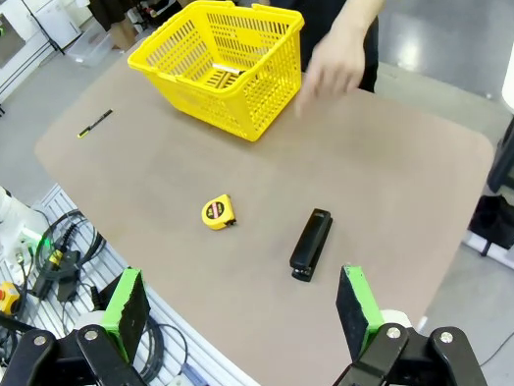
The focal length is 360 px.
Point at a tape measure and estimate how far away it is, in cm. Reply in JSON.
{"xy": [219, 216], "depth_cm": 65.6}
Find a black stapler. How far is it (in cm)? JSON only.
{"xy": [306, 255], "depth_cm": 53.9}
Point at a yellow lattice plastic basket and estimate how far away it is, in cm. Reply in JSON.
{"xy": [223, 61], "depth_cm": 94.7}
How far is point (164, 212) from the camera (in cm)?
73.3
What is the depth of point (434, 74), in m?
1.897
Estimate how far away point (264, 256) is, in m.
0.604
